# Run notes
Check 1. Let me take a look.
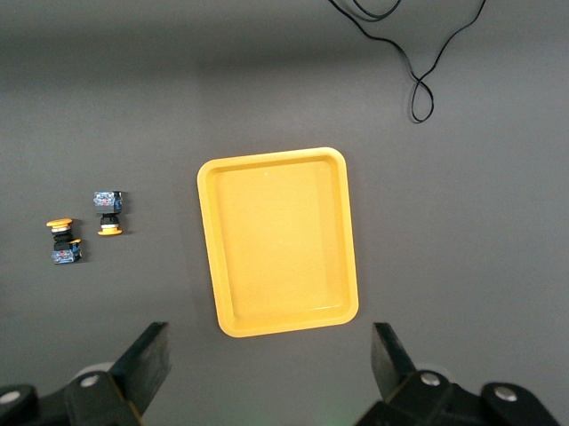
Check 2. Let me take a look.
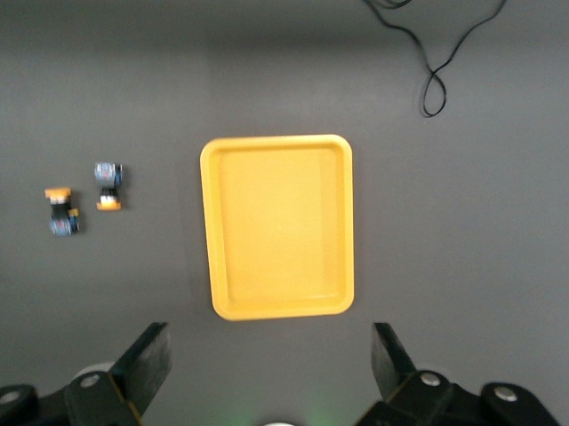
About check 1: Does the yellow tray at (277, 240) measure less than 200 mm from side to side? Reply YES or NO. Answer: NO
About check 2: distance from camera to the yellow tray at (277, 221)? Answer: That's 648 mm.
